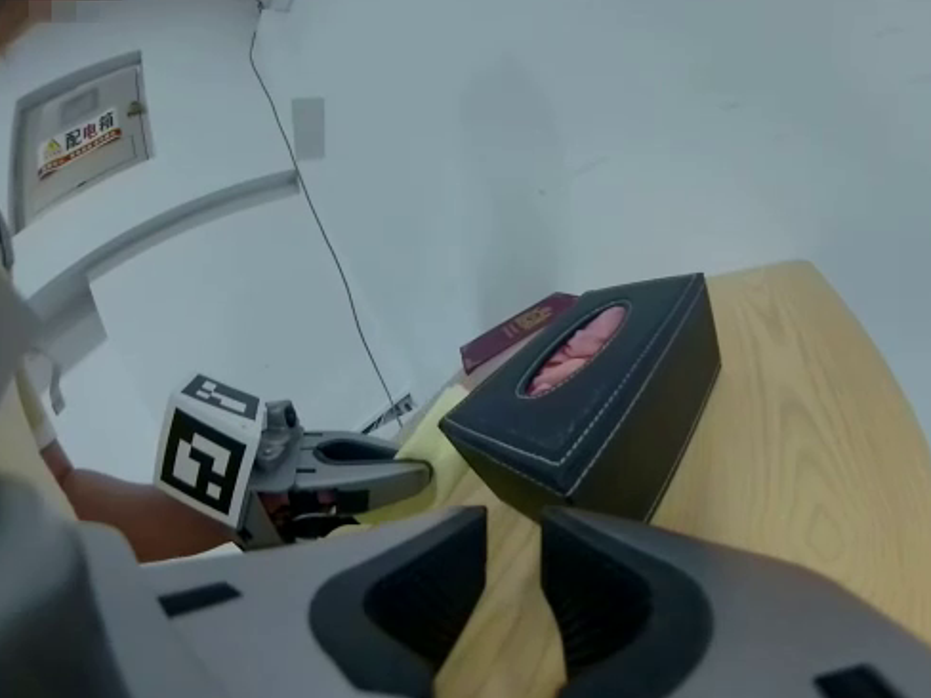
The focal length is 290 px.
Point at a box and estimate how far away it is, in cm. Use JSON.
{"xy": [601, 445], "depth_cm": 13.0}
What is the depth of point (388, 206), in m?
0.679
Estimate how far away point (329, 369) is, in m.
0.790
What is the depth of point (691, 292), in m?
0.189
